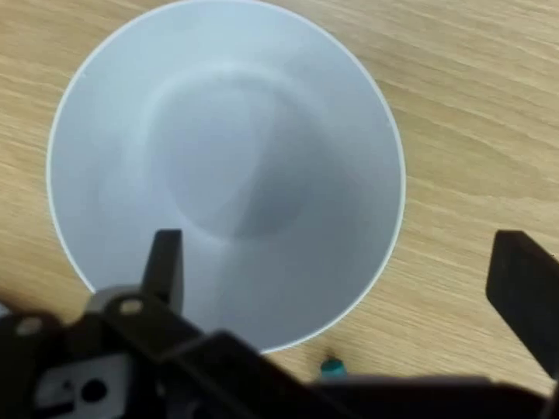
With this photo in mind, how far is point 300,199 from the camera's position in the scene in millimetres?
317

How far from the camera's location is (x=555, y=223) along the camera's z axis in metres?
0.323

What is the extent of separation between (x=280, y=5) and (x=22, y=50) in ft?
0.503

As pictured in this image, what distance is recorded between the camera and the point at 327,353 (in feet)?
1.160

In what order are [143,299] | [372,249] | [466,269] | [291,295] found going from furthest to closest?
[466,269] > [291,295] > [372,249] > [143,299]

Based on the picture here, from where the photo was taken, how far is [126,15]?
31.2 cm

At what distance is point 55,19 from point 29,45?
0.074 ft

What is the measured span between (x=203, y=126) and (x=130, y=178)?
50mm

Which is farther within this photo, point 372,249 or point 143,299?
point 372,249

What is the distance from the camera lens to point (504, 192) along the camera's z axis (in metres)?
0.321

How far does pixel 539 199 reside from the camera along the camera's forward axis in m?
0.321

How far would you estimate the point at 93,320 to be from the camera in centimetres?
11.3

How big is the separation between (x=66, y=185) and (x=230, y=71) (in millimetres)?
105

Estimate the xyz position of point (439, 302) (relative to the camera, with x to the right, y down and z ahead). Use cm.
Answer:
(9.1, 5.3, 34.0)

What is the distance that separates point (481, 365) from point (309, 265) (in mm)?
128

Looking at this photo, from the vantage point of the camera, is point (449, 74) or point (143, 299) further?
point (449, 74)

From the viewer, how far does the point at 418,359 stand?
13.75 inches

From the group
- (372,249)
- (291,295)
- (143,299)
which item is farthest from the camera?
(291,295)

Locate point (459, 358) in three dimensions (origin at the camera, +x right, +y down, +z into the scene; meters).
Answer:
(0.104, 0.086, 0.347)

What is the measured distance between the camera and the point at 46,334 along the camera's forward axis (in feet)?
0.332

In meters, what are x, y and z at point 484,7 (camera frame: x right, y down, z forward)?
(0.104, -0.104, 0.298)

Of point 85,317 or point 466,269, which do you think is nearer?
point 85,317

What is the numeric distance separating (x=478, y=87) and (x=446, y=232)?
8.1 cm
